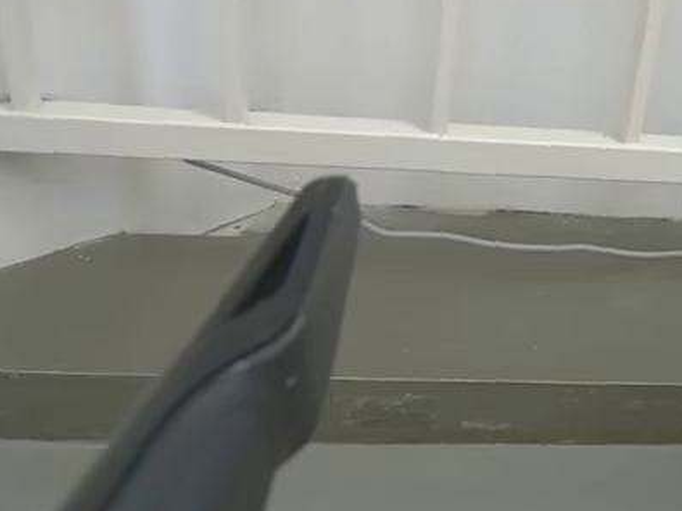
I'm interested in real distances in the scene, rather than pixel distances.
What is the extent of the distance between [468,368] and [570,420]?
0.109 m

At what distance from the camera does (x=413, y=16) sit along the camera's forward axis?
99.5 cm

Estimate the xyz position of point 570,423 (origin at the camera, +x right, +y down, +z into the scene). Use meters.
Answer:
(0.217, 0.160, 0.800)

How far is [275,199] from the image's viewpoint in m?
1.044

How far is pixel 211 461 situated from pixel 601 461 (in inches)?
30.81

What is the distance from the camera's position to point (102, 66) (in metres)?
0.911

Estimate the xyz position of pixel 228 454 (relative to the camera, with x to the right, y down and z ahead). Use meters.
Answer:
(-0.009, 0.017, 0.077)

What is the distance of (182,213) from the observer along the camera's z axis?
1.030 metres

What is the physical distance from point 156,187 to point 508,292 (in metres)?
0.418

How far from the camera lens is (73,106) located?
0.859 metres

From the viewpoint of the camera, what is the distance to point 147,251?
3.260 feet

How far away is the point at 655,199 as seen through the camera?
1.062 meters

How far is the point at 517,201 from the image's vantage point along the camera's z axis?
3.590 feet

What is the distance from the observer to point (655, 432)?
80.0cm

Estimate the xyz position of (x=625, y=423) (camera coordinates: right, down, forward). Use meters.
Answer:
(0.271, 0.162, 0.798)
